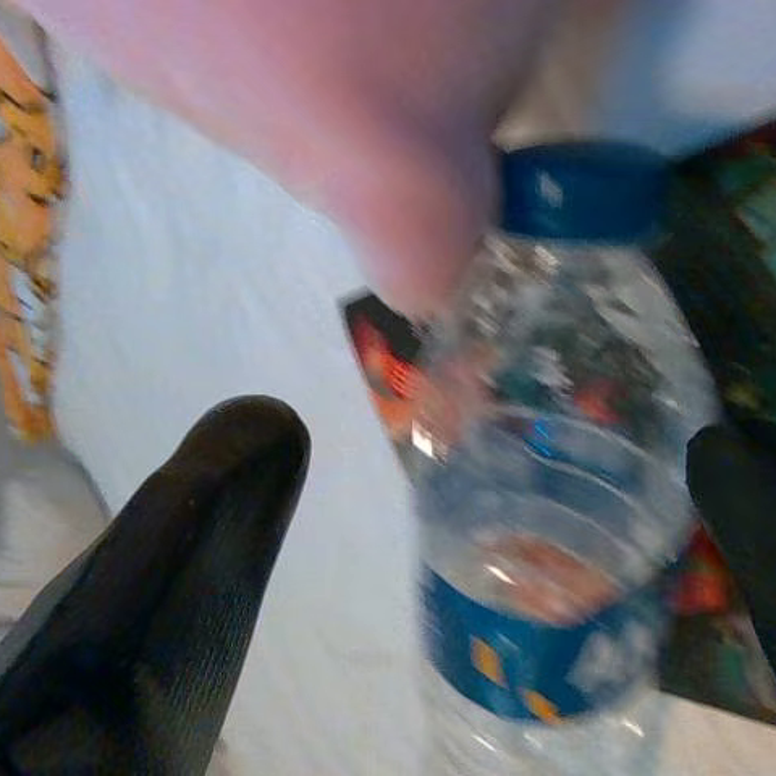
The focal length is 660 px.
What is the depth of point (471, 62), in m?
0.083
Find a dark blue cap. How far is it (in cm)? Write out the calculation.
Pixel: (582, 191)
Edge pixels: (503, 193), (662, 193)
Span in the image = 662 - 503 = 159 px
Actual span ≈ 2.5 cm
Depth = focal length · actual span / span in the image = 660 · 2.5 / 159 = 10.4 cm
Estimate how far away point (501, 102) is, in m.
0.093
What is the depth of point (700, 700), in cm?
17.8
